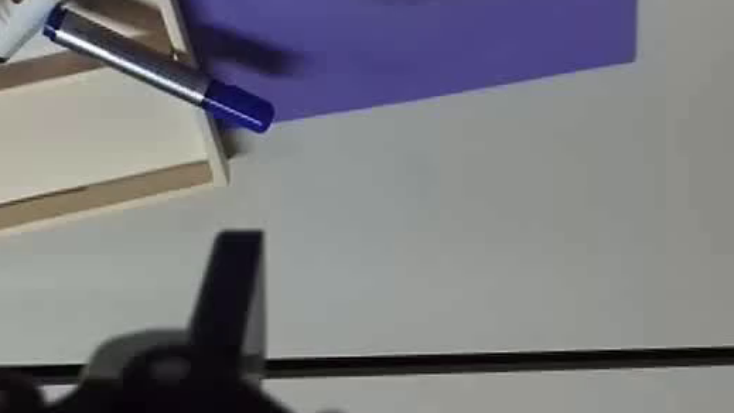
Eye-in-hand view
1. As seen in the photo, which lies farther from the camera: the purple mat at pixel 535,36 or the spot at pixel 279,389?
the spot at pixel 279,389
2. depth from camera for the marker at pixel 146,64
around 54.2 cm
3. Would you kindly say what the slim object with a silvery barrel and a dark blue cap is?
It is a marker pen.
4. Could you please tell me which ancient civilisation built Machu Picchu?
Machu Picchu was built by the Inca civilisation.
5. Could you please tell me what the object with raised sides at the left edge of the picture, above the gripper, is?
It is a light wooden tray.
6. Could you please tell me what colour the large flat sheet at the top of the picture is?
Purple.
